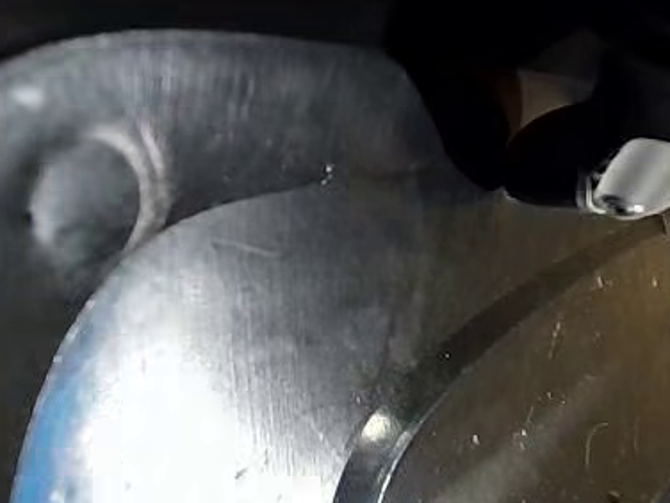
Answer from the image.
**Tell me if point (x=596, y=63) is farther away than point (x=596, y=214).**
No

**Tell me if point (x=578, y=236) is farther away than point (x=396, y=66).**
Yes

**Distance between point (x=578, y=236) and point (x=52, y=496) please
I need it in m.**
0.114 meters

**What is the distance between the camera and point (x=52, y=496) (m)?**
0.072 meters

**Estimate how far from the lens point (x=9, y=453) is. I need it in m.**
0.071 meters

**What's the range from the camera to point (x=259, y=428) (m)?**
0.085 meters

